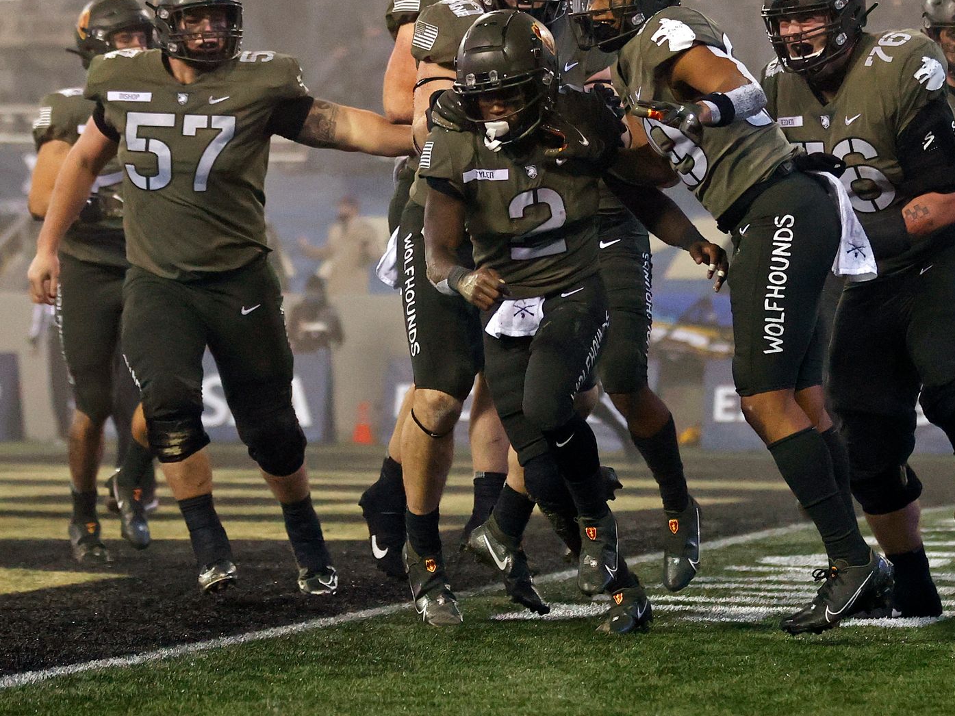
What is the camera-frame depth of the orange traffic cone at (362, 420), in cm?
2737.5
